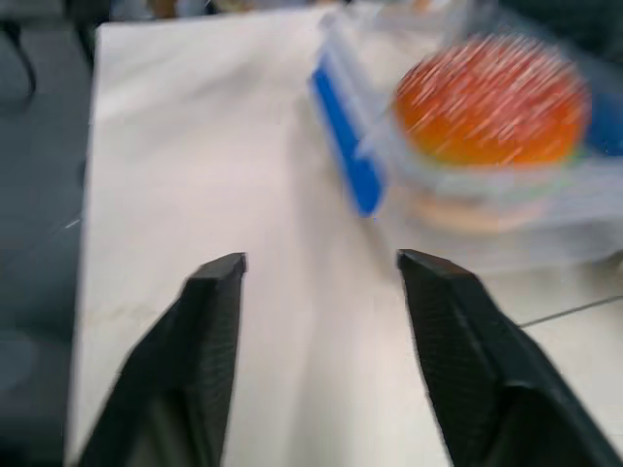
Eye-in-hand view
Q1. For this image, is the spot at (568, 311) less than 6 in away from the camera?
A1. No.

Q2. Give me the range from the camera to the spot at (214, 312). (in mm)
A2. Approximately 70 mm.

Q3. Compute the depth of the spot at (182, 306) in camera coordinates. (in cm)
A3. Approximately 7.0 cm.

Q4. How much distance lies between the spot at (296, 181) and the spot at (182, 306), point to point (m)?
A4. Approximately 0.202 m.

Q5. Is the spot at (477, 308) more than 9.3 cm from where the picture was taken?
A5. No.

